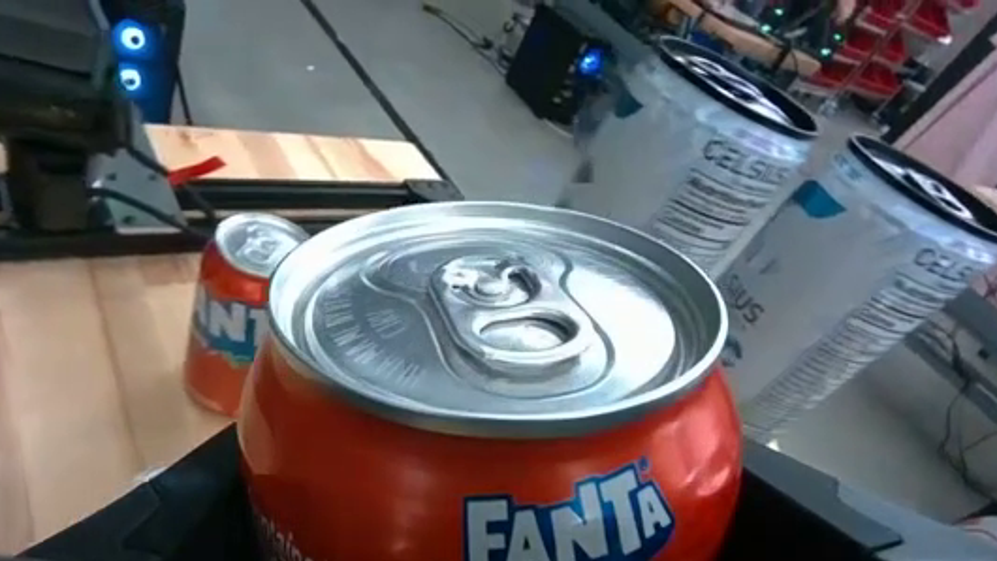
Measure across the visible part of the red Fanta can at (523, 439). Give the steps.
Real size ≈ 6.2 cm
Endpoints: (239, 439), (740, 439)
Size in the image = 740 - 239 = 501 px
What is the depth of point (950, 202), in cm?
18.1
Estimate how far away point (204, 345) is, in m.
0.352
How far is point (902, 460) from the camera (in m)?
2.219
